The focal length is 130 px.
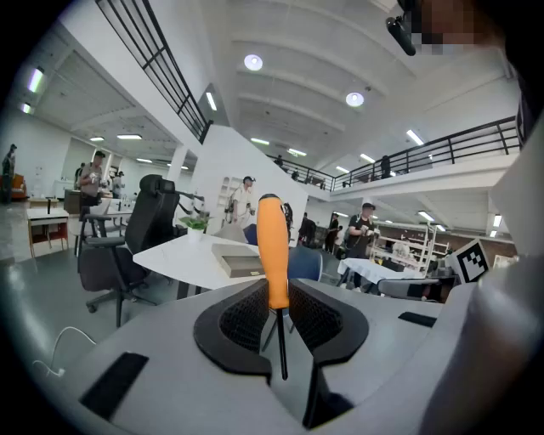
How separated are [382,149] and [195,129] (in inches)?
315.59

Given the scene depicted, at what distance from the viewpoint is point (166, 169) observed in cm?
442.3

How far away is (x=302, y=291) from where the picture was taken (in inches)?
3.13

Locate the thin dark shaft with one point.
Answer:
[283,344]

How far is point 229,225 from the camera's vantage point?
1.730 m

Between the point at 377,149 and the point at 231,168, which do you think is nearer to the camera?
the point at 231,168

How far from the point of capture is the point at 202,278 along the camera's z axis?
1.422 ft

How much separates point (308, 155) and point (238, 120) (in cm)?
463.1

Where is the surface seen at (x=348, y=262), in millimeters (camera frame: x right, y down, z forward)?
(922, 576, 1422)

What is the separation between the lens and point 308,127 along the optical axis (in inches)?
215.59

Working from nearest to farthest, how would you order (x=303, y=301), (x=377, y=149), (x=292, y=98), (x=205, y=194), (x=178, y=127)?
1. (x=303, y=301)
2. (x=178, y=127)
3. (x=205, y=194)
4. (x=292, y=98)
5. (x=377, y=149)

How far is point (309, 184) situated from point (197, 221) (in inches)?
221.93

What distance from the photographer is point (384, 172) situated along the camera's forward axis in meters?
3.320

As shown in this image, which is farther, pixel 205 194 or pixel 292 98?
pixel 292 98

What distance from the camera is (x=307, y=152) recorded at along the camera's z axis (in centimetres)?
733.3

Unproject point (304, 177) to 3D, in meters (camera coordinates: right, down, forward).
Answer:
(1.409, -1.837, 5.833)

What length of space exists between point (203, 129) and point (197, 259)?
16.157 feet

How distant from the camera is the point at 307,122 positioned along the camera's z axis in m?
5.263
